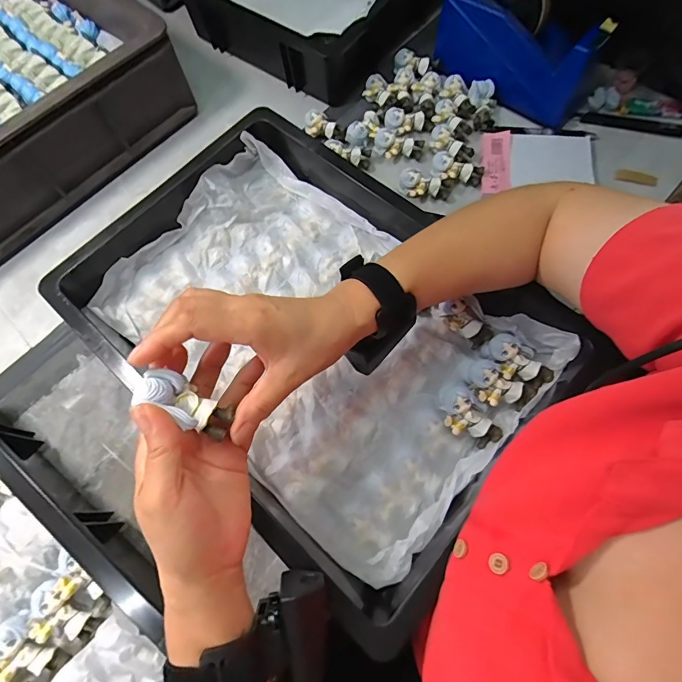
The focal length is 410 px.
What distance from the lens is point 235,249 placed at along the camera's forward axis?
0.459m

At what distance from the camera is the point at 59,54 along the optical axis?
525 millimetres

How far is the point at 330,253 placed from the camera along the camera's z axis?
0.443m

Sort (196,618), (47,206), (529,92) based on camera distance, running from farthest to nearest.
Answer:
(47,206), (529,92), (196,618)

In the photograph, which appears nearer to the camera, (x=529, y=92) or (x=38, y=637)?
(x=38, y=637)

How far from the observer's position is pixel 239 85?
0.556 m

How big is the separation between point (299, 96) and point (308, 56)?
2.81 inches

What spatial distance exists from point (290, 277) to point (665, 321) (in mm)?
324

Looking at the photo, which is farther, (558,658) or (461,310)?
(461,310)

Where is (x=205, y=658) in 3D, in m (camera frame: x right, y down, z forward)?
(-0.073, 0.171, 0.220)

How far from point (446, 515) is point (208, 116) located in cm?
55.7

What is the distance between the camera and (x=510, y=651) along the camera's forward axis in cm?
21.1

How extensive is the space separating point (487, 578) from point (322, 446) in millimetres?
175

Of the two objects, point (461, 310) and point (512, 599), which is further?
point (461, 310)

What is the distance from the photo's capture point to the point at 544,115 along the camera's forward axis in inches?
17.56

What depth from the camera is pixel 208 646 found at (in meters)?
0.221

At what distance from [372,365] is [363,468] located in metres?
0.099

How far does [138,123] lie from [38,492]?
432 mm

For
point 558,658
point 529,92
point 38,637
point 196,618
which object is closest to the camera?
point 558,658

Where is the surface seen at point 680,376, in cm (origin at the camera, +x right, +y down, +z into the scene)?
(16.0, 1.7, 19.4)

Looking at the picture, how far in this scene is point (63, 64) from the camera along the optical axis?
52.0 centimetres

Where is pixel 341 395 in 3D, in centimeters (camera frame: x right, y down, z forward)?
(0.1, 5.2, 39.1)

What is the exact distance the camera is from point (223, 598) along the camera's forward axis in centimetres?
23.3
